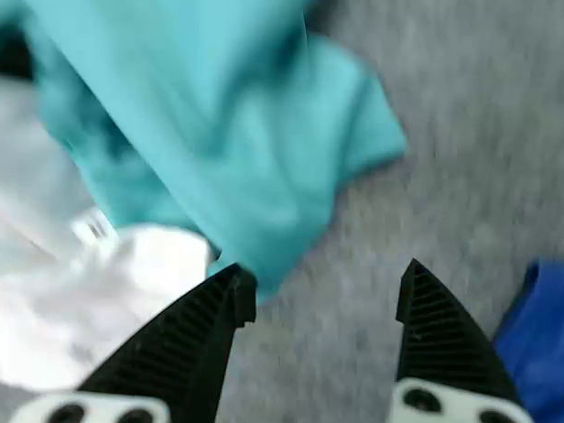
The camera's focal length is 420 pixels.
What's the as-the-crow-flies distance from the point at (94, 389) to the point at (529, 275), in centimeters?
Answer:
22.5 centimeters
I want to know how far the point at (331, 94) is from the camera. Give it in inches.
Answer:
7.1 inches
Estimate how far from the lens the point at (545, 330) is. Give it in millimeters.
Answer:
222 millimeters
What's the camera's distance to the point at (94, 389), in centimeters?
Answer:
8.0 centimeters
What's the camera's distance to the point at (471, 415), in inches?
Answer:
2.8 inches
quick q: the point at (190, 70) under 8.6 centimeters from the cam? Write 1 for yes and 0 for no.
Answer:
0
